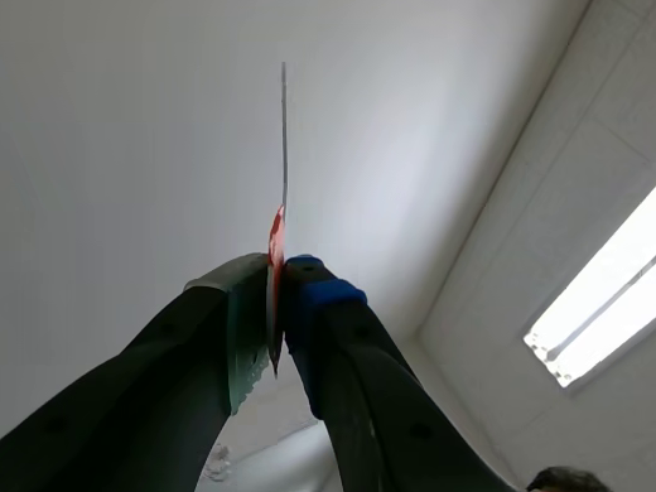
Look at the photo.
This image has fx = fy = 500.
**the camera and the thin strip @ (285,157) more than 2ft apart? Format: JSON**
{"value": true}

**Which lies at the greater depth: the spot at pixel (512,385) or the spot at pixel (439,102)? Format: JSON**
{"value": "spot at pixel (512,385)"}

**Determine the distance from the spot at pixel (358,9) to the thin strip @ (285,157). (Unit: feet) Format: JSON**
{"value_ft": 1.3}

